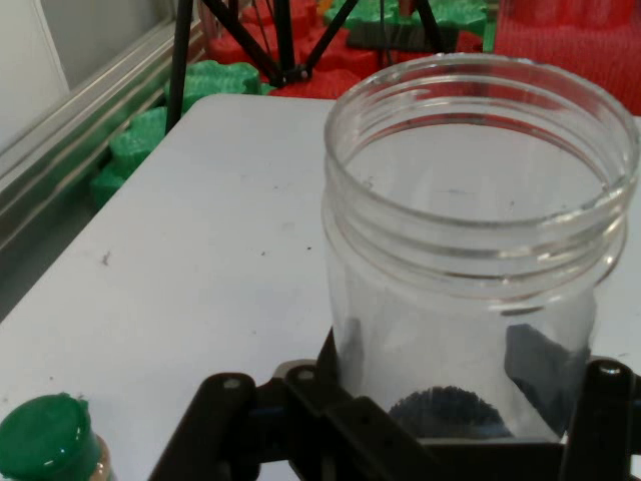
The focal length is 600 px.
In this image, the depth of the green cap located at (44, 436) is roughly 238 mm.
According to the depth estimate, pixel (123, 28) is 895 mm from the camera.
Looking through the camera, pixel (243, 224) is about 514 mm away.
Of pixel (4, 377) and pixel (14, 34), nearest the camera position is pixel (4, 377).
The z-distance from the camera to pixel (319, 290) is 446 mm.
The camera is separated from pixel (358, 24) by 997 mm.
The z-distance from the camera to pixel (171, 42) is 920 mm.
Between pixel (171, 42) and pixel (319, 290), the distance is 623 mm.
